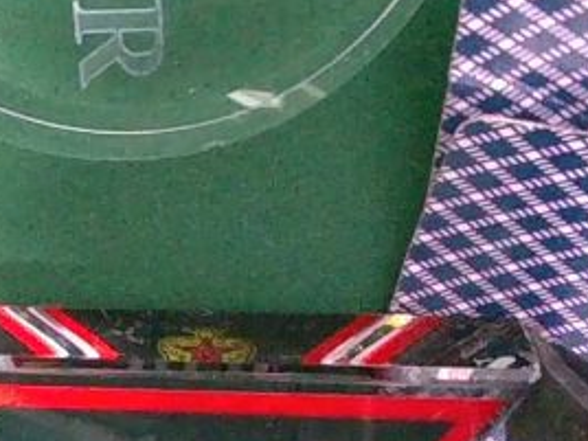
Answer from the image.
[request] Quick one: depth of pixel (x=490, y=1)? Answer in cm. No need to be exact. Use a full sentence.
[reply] The picture puts pixel (x=490, y=1) at a depth of 7 cm.
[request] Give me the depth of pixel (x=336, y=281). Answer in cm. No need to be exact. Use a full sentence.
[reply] In camera coordinates, pixel (x=336, y=281) has a depth of 9 cm.
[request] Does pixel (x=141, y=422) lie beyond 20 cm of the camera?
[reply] Nope.
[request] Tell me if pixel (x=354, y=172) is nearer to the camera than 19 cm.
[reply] Yep.
